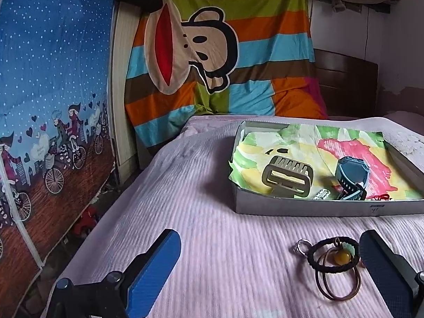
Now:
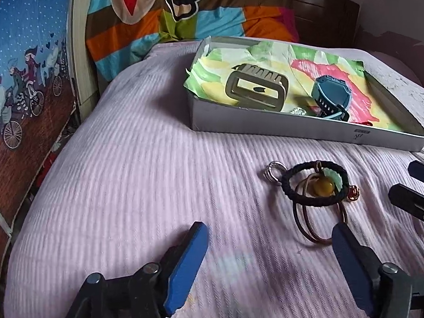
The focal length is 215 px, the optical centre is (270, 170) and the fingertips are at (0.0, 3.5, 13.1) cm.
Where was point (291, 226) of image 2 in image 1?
[313, 288]
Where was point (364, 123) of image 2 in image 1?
[382, 195]
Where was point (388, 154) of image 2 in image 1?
[403, 221]
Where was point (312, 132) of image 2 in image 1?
[334, 211]
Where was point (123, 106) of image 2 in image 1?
[176, 189]
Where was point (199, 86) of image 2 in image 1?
[240, 175]
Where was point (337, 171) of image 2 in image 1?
[352, 244]
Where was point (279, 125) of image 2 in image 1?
[306, 209]
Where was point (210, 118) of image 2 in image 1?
[250, 204]
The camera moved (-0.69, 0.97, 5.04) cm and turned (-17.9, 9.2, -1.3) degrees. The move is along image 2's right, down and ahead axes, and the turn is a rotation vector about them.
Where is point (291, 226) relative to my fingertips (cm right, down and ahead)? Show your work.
Same point in image 1: (313, 288)
Lens distortion: too large to triangulate
Estimated depth ≈ 14.2 cm
Right of the camera = (x − centre x) × depth ÷ focal length = (291 − 270) × 14.2 ÷ 215 = 1.4 cm
Down from the camera = (y − centre y) × depth ÷ focal length = (226 − 170) × 14.2 ÷ 215 = 3.7 cm
From the fingertips = (right, down, depth) − fingertips = (1.4, 3.7, 14.2) − (0.0, 3.5, 13.1) = (1.4, 0.2, 1.1) cm
Would the fingertips close on that exact spot? maybe
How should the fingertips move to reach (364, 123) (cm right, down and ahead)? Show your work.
Same point in image 1: (382, 195)
Lens distortion: too large to triangulate
Estimated depth ≈ 28.6 cm
Right of the camera ≈ 13.8 cm
Down from the camera ≈ -6.9 cm
From the fingertips = (right, down, depth) − fingertips = (13.8, -6.9, 28.6) − (0.0, 3.5, 13.1) = (13.8, -10.4, 15.5) cm
Would the fingertips close on that exact spot? no
